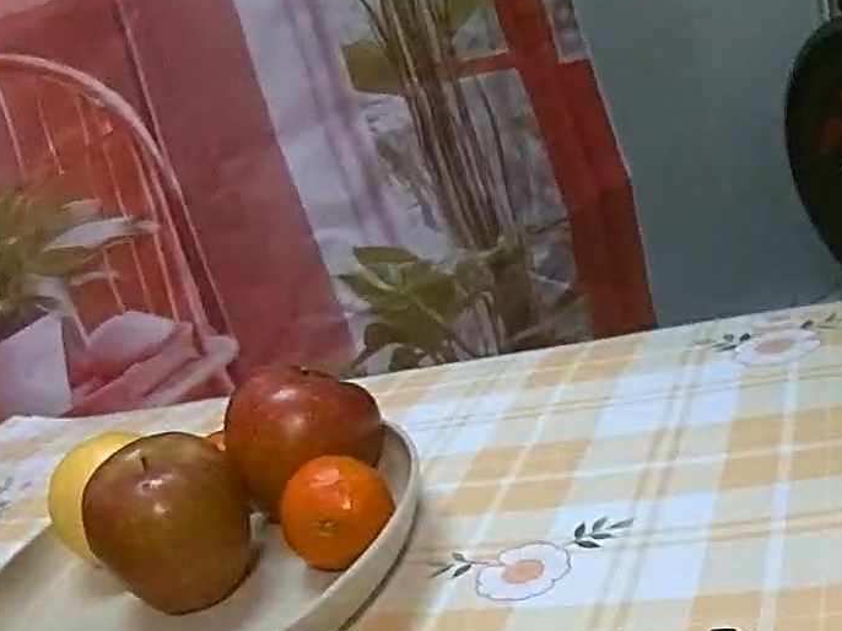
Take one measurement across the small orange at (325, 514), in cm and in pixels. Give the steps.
True size ≈ 4.0 cm
Edge pixels: (291, 549), (373, 468)
Size in pixels = √((373 - 291)² + (549 - 468)²) = 115 px
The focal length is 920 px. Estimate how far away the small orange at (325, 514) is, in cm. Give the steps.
Depth = focal length · true size / size in pixels = 920 · 4.0 / 115 = 32.0 cm
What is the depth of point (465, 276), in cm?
96.0
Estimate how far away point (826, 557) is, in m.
0.251
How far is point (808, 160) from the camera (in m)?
1.379
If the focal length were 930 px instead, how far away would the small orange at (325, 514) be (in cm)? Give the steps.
Depth = focal length · true size / size in pixels = 930 · 4.0 / 115 = 32.3 cm
